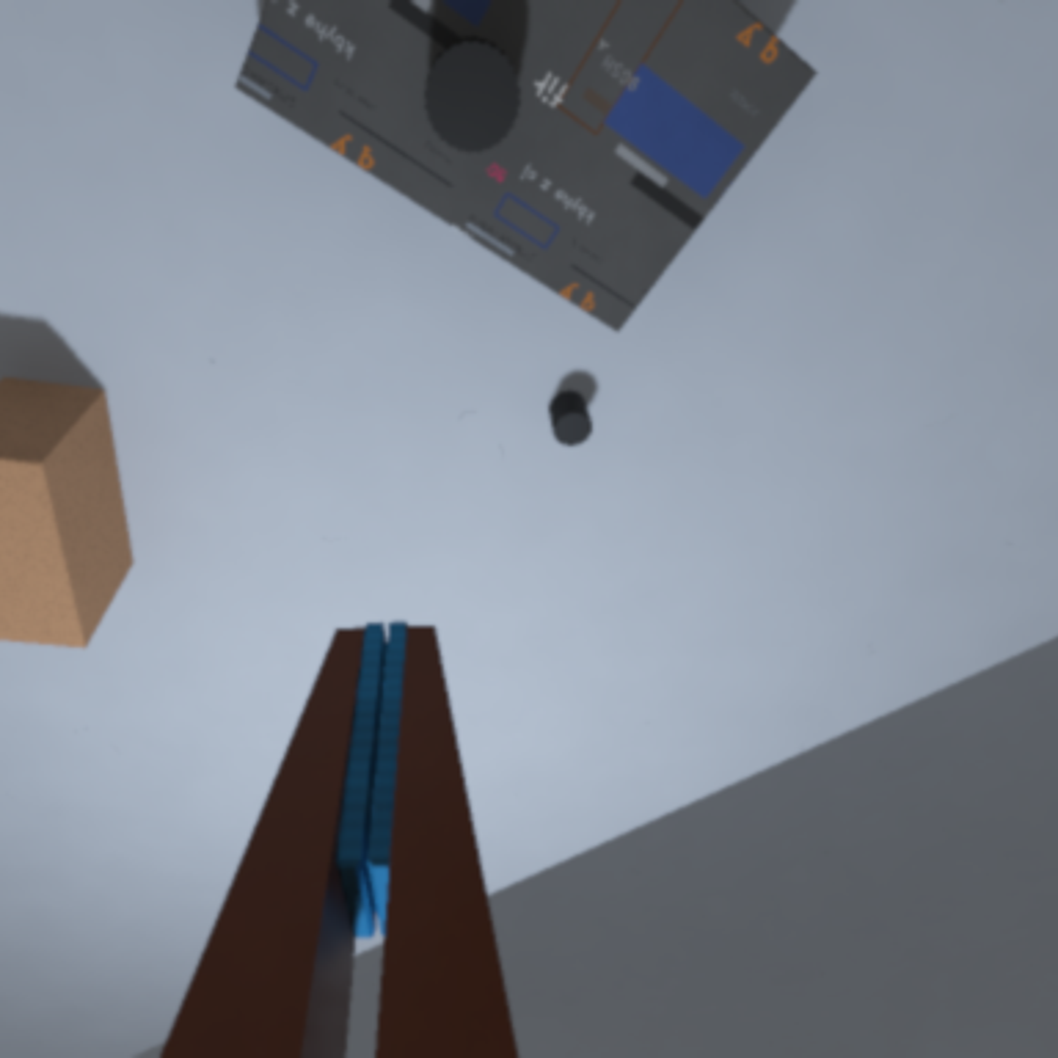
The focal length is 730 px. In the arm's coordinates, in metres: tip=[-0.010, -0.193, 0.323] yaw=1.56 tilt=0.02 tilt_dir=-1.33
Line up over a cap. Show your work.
Cap: at (472, 95)
Where the gripper would land: (439, 196)
Error right in the picture ~ 0.014 m
Error up in the picture ~ 0.046 m
Picture right, in the arm's axes = (cos(yaw), sin(yaw)) = (cos(1.56), sin(1.56)) = (0.011, 1.000)
Picture up, in the arm's axes = (-sin(yaw), cos(yaw)) = (-1.000, 0.011)
Move = error right * picture right + error up * picture up = 0.014 * (0.011, 1.000) + 0.046 * (-1.000, 0.011) = (-0.046, 0.015) m
Goal = tip + move = (-0.010, -0.193) + (-0.046, 0.015) = (-0.056, -0.178) m
Length of the move = sqrt((-0.046)**2 + 0.015**2) = 0.048 m
Lined up already (within 0.02 m)? 0.048 >= 0.02, so no
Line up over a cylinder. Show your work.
Cylinder: at (568, 417)
Where the gripper would land: (439, 196)
Error right in the picture ~ 0.060 m
Error up in the picture ~ -0.097 m
Picture right, in the arm's axes = (cos(yaw), sin(yaw)) = (cos(1.56), sin(1.56)) = (0.011, 1.000)
Picture up, in the arm's axes = (-sin(yaw), cos(yaw)) = (-1.000, 0.011)
Move = error right * picture right + error up * picture up = 0.060 * (0.011, 1.000) + (-0.097) * (-1.000, 0.011) = (0.098, 0.059) m
Goal = tip + move = (-0.010, -0.193) + (0.098, 0.059) = (0.088, -0.134) m
Length of the move = sqrt(0.098**2 + 0.059**2) = 0.114 m
Lined up already (within 0.02 m)? 0.114 >= 0.02, so no
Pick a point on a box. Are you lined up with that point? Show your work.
Box: at (582, 136)
Where the gripper would land: (439, 196)
Error right in the picture ~ 0.053 m
Error up in the picture ~ 0.031 m
Picture right, in the arm's axes = (cos(yaw), sin(yaw)) = (cos(1.56), sin(1.56)) = (0.011, 1.000)
Picture up, in the arm's axes = (-sin(yaw), cos(yaw)) = (-1.000, 0.011)
Move = error right * picture right + error up * picture up = 0.053 * (0.011, 1.000) + 0.031 * (-1.000, 0.011) = (-0.030, 0.053) m
Goal = tip + move = (-0.010, -0.193) + (-0.030, 0.053) = (-0.040, -0.140) m
Length of the move = sqrt((-0.030)**2 + 0.053**2) = 0.061 m
Lined up (within 0.02 m)? 0.061 >= 0.02, so no
